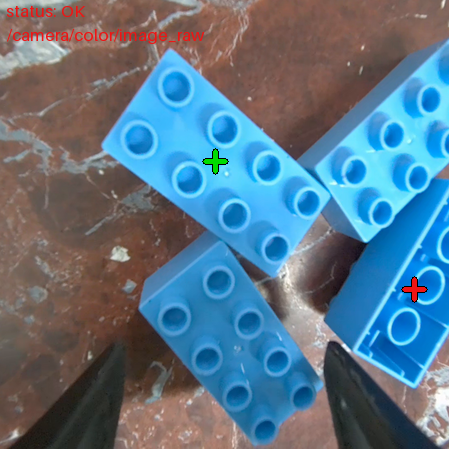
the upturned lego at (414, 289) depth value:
0.095 metres.
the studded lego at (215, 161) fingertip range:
0.063 metres.
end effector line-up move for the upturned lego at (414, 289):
0.067 metres right / 0.020 metres up.
